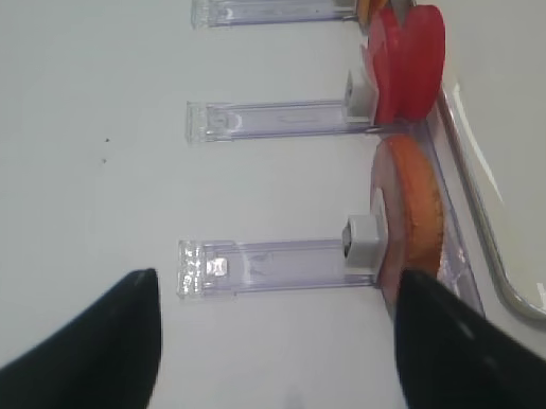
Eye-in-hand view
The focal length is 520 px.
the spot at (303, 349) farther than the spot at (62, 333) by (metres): 0.23
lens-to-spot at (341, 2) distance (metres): 0.48
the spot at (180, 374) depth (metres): 0.31
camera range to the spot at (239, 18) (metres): 0.48
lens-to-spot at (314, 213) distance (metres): 0.37
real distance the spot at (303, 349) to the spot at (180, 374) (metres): 0.07
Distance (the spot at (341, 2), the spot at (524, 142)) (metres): 0.21
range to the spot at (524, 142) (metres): 0.40
